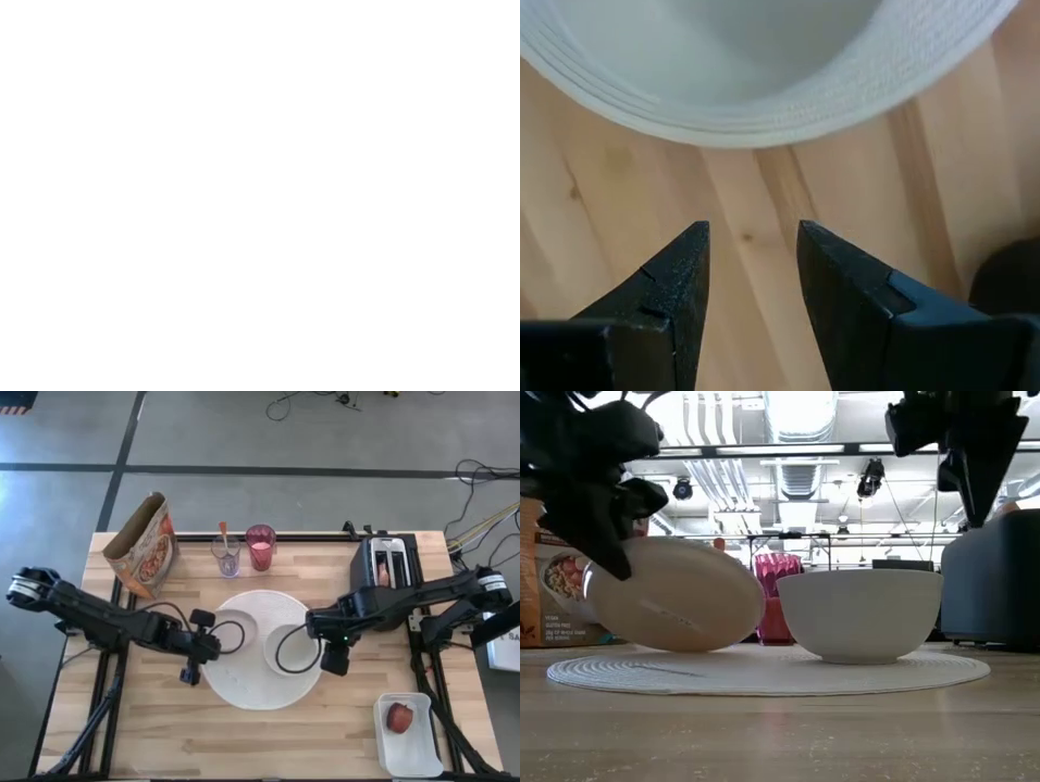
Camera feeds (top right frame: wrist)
> Follow the gripper's pointing line: does it get within 5cm of the plate near (x=941, y=72)? (yes/no)
no
> If the hand keeps moving straight where it points, how far until the fingertips are level with the plate near (x=941, y=72) (cm)? Leave out the unit.
12.6
